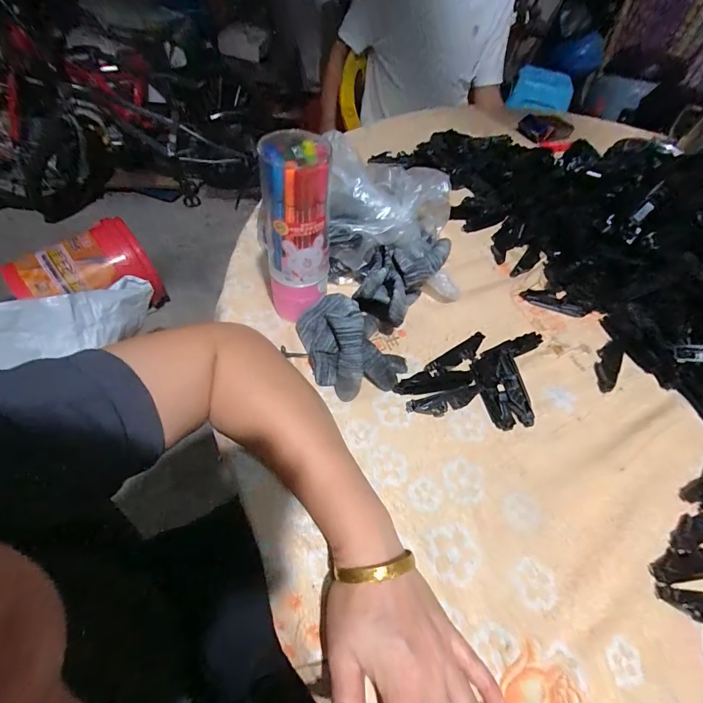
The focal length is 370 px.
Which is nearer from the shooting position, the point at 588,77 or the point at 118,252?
the point at 118,252

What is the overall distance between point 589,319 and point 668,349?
0.279ft

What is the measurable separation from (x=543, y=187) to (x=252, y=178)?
1350 mm

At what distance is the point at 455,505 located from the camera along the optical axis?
1.032 ft

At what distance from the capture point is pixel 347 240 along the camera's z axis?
1.277ft

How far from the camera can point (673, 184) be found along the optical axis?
0.46m

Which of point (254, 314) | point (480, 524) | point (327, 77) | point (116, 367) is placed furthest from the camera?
point (327, 77)

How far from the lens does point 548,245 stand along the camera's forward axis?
1.676 ft

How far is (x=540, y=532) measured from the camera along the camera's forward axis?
0.31 metres

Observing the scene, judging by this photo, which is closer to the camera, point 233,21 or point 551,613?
point 551,613

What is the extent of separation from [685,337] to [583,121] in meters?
0.72

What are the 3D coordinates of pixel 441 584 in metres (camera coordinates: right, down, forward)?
(0.068, 0.176, 0.280)

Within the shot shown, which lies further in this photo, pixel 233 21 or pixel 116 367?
pixel 233 21

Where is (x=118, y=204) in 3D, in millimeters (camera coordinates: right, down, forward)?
(-898, -568, 1434)

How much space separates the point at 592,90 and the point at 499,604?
255.5 centimetres

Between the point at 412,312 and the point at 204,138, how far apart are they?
130.5cm

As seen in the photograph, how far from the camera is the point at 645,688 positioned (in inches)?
10.12

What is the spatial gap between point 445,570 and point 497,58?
1.61 m

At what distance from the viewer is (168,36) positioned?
1173 millimetres

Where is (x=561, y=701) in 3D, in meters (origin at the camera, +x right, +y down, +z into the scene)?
(0.141, 0.235, 0.249)

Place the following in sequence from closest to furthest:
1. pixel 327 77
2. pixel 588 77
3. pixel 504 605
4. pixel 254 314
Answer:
pixel 504 605 < pixel 254 314 < pixel 327 77 < pixel 588 77

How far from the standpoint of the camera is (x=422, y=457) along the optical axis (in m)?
0.34

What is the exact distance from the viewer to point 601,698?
0.25 metres
